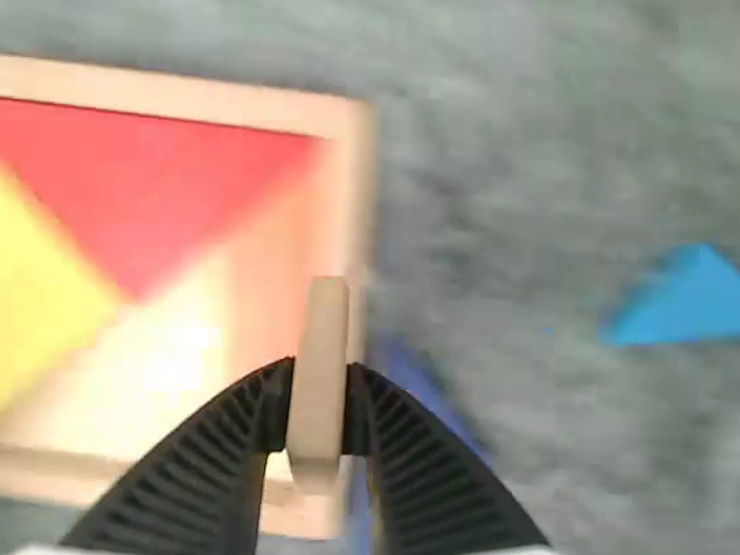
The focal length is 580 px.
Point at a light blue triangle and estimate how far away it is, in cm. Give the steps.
Location: (691, 300)
Edges: (675, 249), (681, 342)
Span in the image = √((681 − 675)² + (342 − 249)²) = 93 px
Actual span ≈ 2.5 cm
Distance = focal length × actual span ÷ span in the image = 580 × 2.5 ÷ 93 = 15.6 cm
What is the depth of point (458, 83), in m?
0.15
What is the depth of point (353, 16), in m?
0.15
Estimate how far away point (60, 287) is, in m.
0.16
